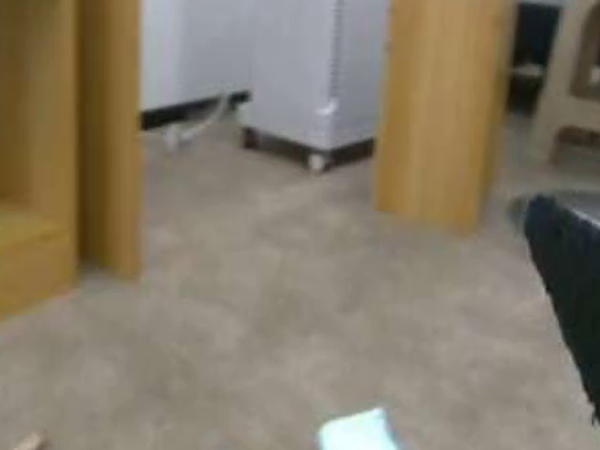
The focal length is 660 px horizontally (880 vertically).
1. How much greater is the camera distance to the spot at (484, 334) than to the spot at (557, 224)? Report lengths in feet. No need to be exact.
The gap is 3 ft.
2. Depth reading at the spot at (456, 23)? Report lengths in feet. No need to be exact.
Maybe 5 ft.
3. Depth order question: does the spot at (246, 51) come after the spot at (175, 231) going away from the camera?
yes
